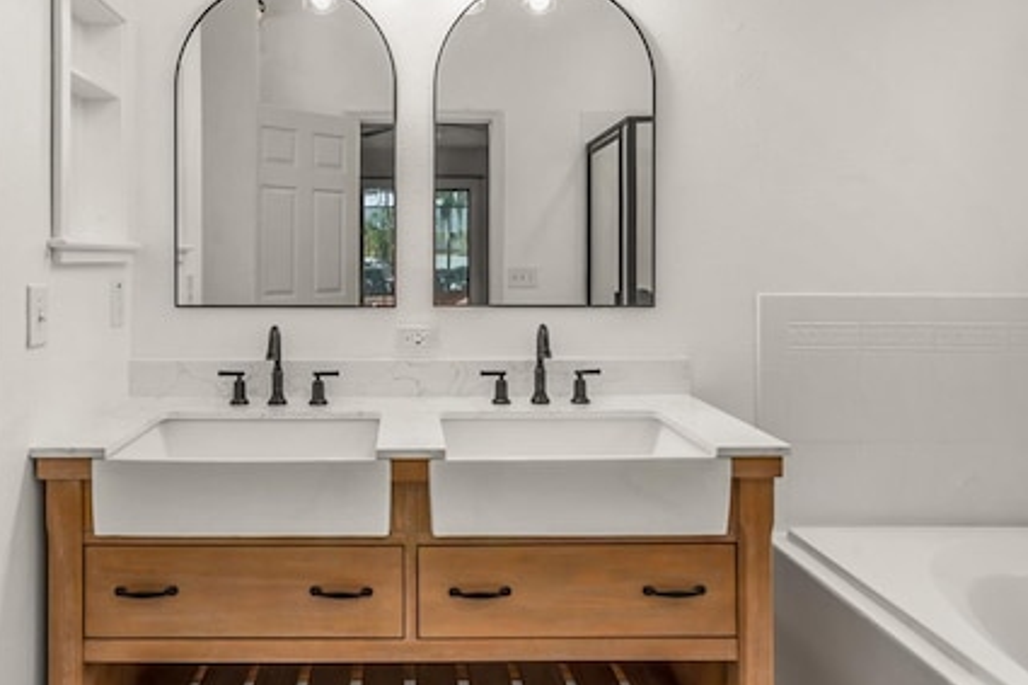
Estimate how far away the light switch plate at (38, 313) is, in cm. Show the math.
Edge pixels: (37, 285), (37, 348)
True span: about 11.9 cm
Apparent span = 348 - 285 = 63 px
Focal length: about 880 px
Distance = focal length * true span / apparent span = 880 * 11.9 / 63 = 166.2 cm
